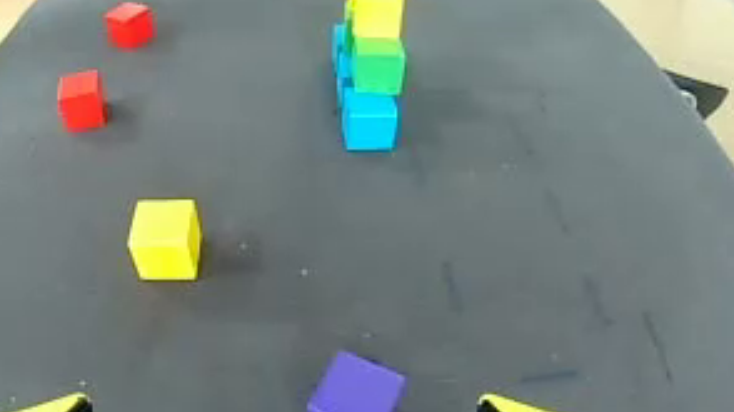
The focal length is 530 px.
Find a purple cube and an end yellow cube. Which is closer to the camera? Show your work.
Purple cube: at (355, 398), depth ≈ 19.3 cm
End yellow cube: at (168, 235), depth ≈ 24.9 cm
Depths: 19.3 < 24.9
Closer to the camera: purple cube
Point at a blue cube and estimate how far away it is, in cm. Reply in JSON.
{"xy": [368, 113], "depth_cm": 31.9}
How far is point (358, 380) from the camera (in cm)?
19.8
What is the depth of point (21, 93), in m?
0.40
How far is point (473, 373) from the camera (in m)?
0.23
